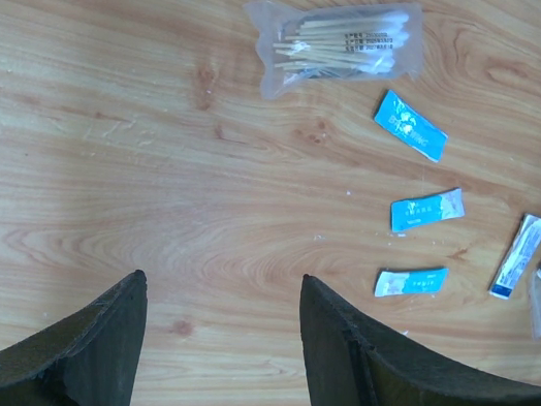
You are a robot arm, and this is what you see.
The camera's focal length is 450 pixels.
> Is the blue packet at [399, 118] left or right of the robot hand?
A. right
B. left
A
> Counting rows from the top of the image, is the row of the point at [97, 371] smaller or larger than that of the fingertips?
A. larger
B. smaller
A
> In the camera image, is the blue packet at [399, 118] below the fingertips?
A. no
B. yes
A
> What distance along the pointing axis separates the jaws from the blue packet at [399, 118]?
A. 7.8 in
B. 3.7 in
A
